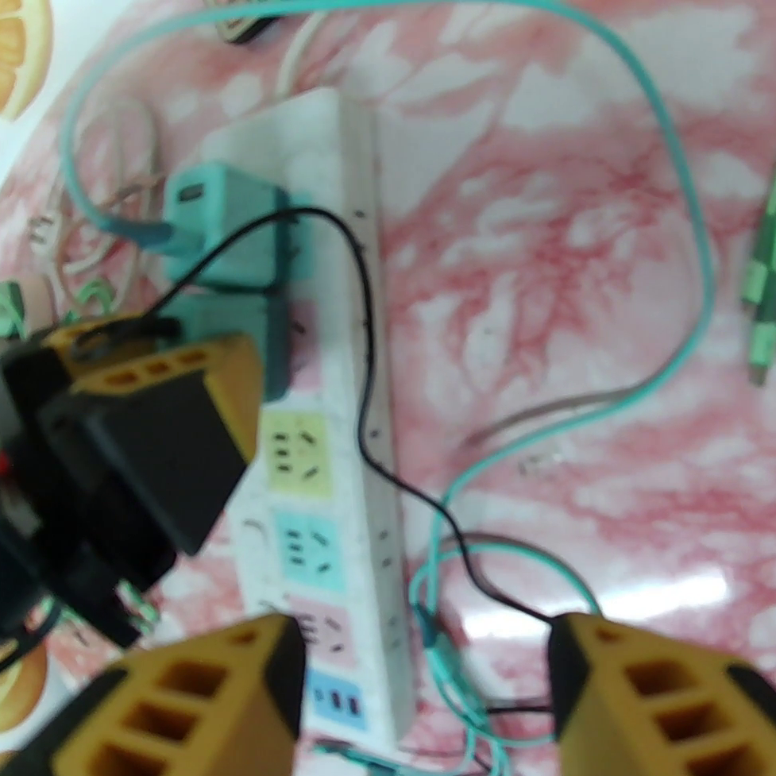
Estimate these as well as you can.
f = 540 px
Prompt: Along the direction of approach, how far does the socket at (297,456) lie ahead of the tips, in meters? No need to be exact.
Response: 0.11 m

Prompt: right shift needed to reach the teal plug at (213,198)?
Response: no

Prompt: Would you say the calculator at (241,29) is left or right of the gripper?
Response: left

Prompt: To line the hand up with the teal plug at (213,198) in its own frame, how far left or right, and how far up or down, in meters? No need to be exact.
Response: left 0.07 m, up 0.07 m

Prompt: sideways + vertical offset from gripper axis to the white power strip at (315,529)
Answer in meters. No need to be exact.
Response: left 0.05 m, down 0.06 m

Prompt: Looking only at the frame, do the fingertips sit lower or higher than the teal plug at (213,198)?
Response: lower

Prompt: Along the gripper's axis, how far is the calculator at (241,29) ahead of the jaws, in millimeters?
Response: 216 mm

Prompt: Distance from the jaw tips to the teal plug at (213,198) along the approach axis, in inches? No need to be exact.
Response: 4 in

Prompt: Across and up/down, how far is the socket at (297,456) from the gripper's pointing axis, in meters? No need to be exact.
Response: left 0.05 m, down 0.03 m

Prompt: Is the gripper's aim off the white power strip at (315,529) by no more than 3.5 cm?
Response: no

